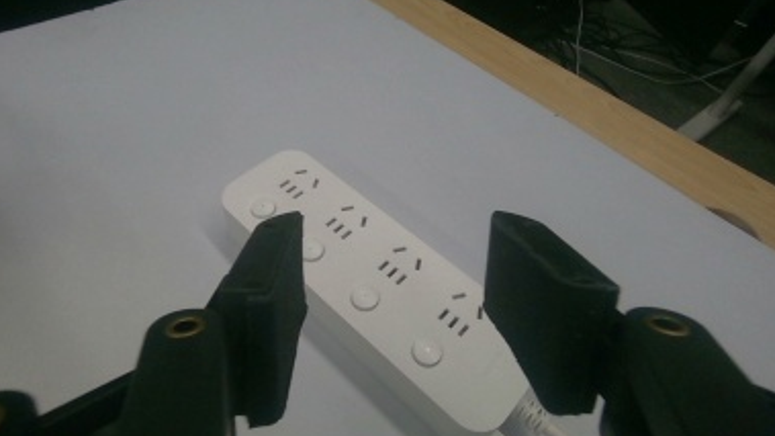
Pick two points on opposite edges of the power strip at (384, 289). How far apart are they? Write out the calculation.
Actual size ≈ 19.8 cm
Edges: (254, 168), (515, 410)
Apparent size = √((515 - 254)² + (410 - 168)²) = 356 px
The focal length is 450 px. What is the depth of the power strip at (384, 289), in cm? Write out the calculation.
Depth = focal length · actual size / apparent size = 450 · 19.8 / 356 = 25.0 cm
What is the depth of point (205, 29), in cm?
43.8
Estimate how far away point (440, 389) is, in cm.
20.5
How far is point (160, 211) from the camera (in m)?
0.300
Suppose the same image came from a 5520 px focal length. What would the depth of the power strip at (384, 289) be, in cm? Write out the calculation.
Depth = focal length · actual size / apparent size = 5520 · 19.8 / 356 = 307.0 cm
